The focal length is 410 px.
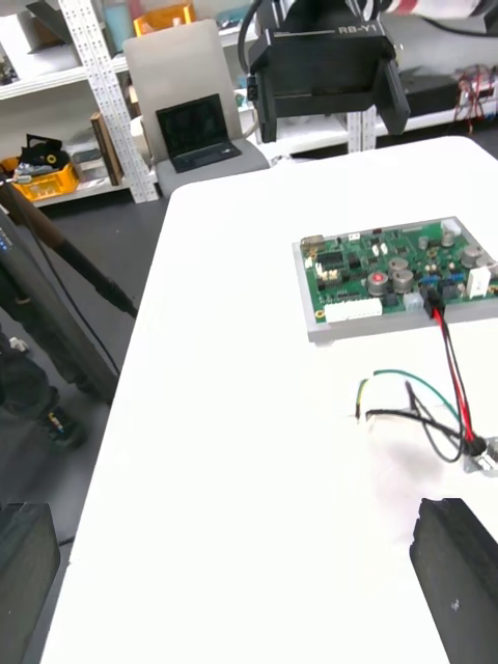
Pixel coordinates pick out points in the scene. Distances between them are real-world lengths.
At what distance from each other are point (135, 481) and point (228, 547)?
137 mm

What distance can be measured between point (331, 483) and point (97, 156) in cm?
264.5

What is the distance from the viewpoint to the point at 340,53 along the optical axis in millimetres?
331

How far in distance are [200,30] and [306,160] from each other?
1.14 metres

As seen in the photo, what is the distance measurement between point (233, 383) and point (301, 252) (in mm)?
196

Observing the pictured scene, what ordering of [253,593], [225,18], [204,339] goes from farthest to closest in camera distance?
[225,18] → [204,339] → [253,593]

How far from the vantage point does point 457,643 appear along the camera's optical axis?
0.09 meters

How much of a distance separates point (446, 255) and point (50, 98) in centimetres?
288.4

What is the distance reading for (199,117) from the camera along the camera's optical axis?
6.017ft

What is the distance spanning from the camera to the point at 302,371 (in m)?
0.54

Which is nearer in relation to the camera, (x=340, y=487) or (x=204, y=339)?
(x=340, y=487)

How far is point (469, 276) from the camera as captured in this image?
363 millimetres

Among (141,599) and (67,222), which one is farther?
(67,222)

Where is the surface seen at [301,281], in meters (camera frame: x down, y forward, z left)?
(-0.053, 0.439, -0.060)

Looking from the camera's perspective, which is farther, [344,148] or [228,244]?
[344,148]

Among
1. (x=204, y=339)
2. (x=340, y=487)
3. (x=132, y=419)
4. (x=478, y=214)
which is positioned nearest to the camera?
(x=340, y=487)

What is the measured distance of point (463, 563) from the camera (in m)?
0.08

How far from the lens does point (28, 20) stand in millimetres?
2059

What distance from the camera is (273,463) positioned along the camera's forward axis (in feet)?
1.49

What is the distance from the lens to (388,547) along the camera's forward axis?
37.3 cm

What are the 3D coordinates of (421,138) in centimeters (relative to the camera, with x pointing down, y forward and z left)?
(-120.3, 252.5, -110.3)

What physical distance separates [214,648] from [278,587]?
7.2 cm

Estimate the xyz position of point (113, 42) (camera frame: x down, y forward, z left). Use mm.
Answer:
(-1594, 2220, 727)
